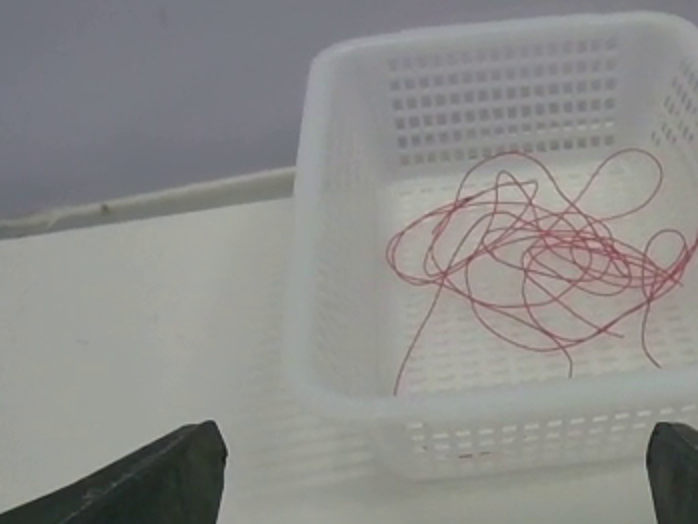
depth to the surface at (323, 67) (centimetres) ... 54.3
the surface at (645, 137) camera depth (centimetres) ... 55.8
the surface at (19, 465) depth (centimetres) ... 45.2
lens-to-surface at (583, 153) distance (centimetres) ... 58.4
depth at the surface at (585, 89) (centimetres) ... 56.5
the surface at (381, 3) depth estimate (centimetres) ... 57.9
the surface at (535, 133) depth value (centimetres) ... 58.1
